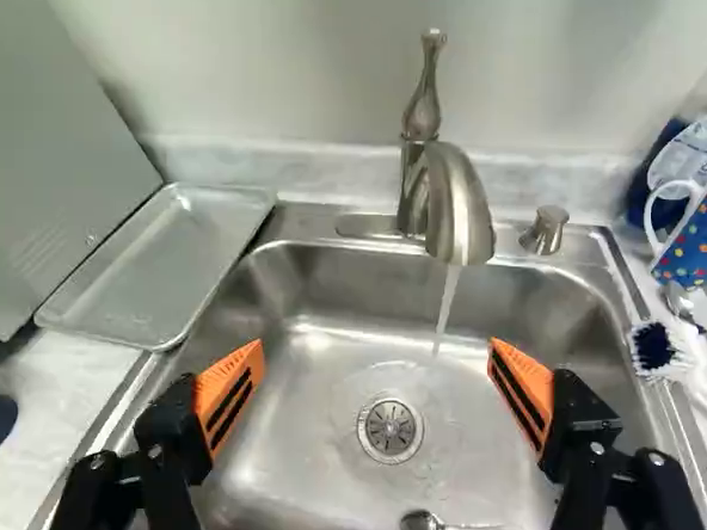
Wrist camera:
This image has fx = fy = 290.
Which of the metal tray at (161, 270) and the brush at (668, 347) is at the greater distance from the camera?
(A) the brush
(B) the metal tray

B

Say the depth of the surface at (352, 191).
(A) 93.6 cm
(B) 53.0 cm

B

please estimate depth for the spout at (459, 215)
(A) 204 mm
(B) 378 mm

A

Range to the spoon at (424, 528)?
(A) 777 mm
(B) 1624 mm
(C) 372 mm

C

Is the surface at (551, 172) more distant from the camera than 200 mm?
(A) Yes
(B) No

A

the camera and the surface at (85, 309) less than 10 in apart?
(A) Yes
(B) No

B

